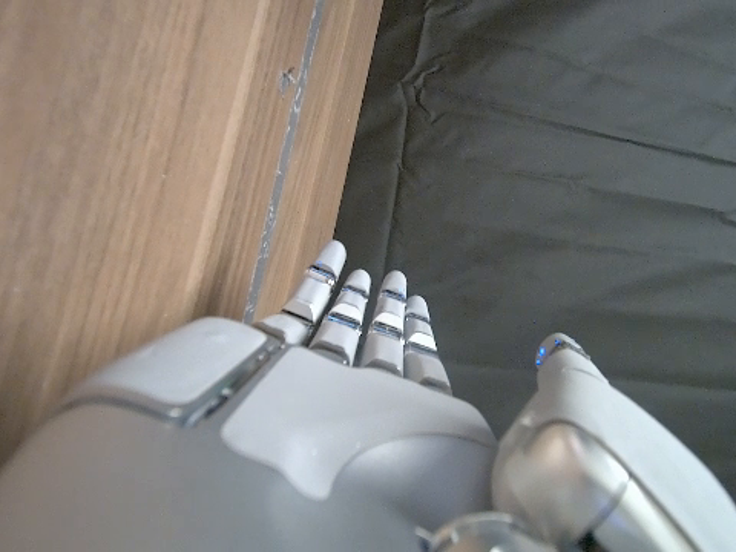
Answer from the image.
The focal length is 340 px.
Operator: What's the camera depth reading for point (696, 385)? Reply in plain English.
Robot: Point (696, 385) has a depth from the camera of 51.6 centimeters.
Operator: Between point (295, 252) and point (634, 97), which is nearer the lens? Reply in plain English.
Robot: Comparing point (634, 97) and point (295, 252), the smaller distance from the camera belongs to point (295, 252).
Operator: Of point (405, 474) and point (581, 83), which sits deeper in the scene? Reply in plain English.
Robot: Of the pair point (405, 474) and point (581, 83), the one farther out is point (581, 83).
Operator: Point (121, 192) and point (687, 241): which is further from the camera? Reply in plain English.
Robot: Of point (121, 192) and point (687, 241), the one with the larger depth is point (687, 241).
